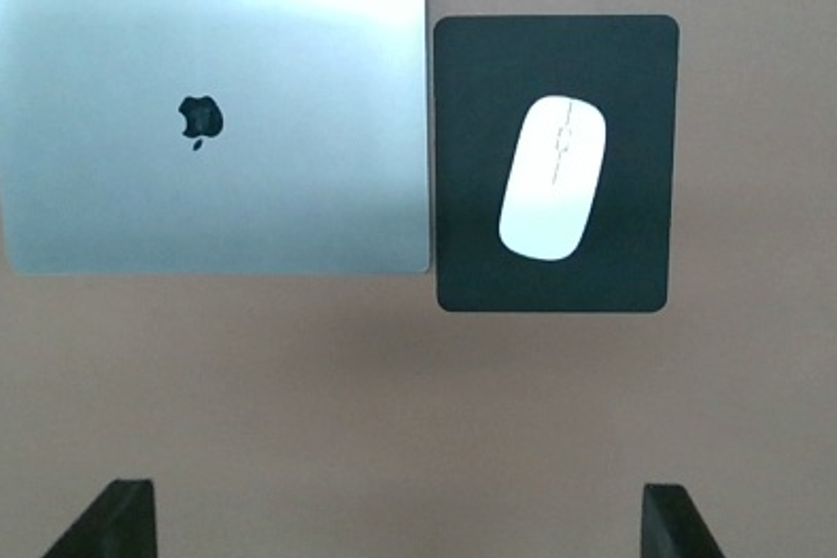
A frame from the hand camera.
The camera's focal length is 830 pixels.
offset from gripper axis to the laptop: Left 0.16 m, up 0.08 m.
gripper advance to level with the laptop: 0.40 m.
